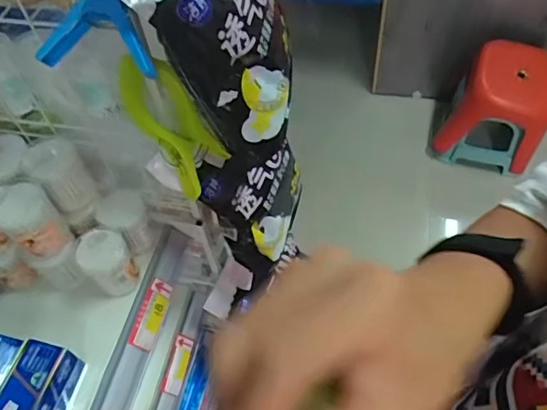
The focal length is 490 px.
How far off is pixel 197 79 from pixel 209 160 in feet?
0.487

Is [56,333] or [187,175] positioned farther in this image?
[56,333]

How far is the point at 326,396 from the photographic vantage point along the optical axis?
0.581ft

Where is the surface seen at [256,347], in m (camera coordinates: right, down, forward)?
(-0.006, 0.048, 0.168)

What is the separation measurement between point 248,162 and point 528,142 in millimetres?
1634

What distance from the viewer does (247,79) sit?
1.466 feet

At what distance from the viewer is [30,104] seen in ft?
1.853

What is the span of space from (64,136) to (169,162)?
0.160 m

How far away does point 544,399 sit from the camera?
259 millimetres

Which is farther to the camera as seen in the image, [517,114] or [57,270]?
[517,114]

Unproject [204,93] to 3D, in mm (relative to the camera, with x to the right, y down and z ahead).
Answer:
(-62, -100, 442)

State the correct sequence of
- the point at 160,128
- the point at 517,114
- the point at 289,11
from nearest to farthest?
the point at 160,128 → the point at 517,114 → the point at 289,11

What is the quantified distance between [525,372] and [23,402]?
447mm

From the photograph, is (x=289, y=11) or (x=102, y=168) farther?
(x=289, y=11)

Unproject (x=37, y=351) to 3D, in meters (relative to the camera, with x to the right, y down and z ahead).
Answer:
(-0.243, 0.151, 0.507)

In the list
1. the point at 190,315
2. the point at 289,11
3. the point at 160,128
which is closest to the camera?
the point at 160,128

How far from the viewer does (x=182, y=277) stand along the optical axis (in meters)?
0.827

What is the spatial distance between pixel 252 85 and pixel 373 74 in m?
1.966

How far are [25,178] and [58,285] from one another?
0.526ft

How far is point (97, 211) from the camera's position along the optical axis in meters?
0.601

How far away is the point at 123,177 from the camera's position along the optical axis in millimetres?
627

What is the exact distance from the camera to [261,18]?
1.501ft

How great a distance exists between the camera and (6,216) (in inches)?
19.99
